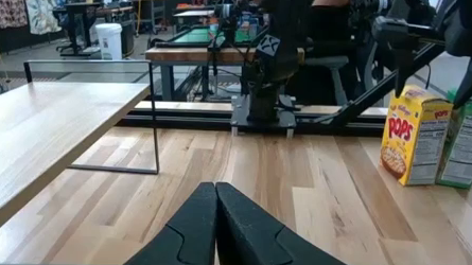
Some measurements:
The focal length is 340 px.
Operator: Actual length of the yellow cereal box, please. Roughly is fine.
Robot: 134 millimetres or so.
